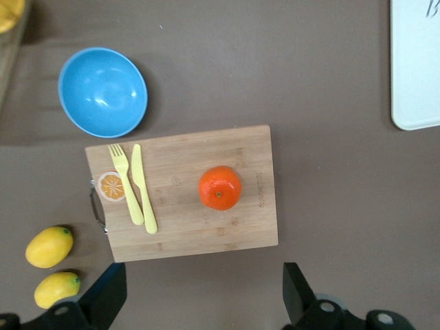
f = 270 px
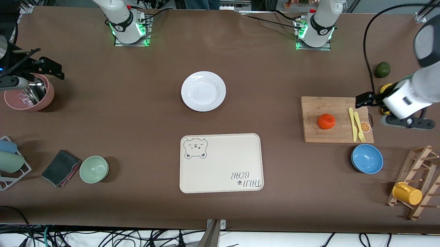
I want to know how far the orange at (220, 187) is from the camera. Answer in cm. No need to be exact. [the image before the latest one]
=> 43 cm
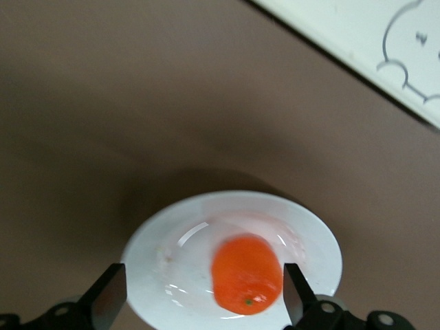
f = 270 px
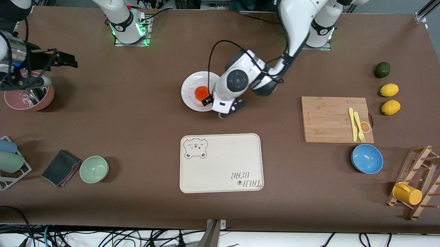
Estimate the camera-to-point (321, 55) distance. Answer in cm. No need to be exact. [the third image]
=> 21 cm
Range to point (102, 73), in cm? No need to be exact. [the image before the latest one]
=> 21 cm
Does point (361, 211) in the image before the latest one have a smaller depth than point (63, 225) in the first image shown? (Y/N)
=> Y
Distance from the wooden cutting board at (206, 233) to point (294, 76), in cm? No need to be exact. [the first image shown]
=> 33 cm
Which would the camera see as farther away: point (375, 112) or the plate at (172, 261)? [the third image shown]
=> the plate at (172, 261)
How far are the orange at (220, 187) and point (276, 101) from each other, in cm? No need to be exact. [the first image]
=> 18 cm
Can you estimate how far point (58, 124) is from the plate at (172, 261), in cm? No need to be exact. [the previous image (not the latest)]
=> 17 cm
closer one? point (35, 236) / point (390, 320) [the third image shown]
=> point (390, 320)
